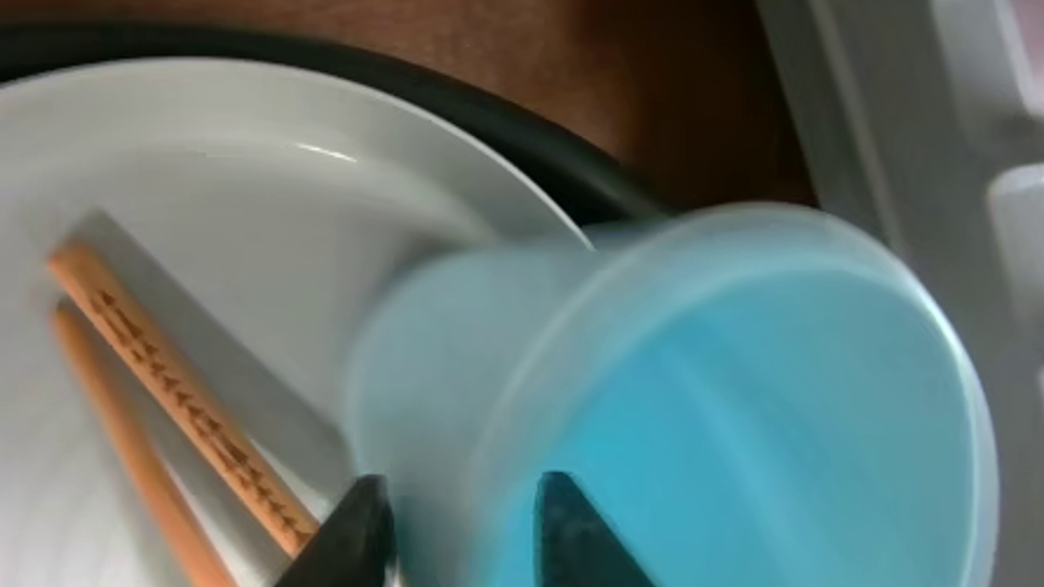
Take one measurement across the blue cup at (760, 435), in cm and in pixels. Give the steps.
Actual span ≈ 11.1 cm
Endpoints: (348, 435), (991, 435)
Span in pixels = 991 − 348 = 643 px
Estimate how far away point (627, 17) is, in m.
0.196
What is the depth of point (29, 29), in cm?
12.9
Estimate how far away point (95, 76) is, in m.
0.130
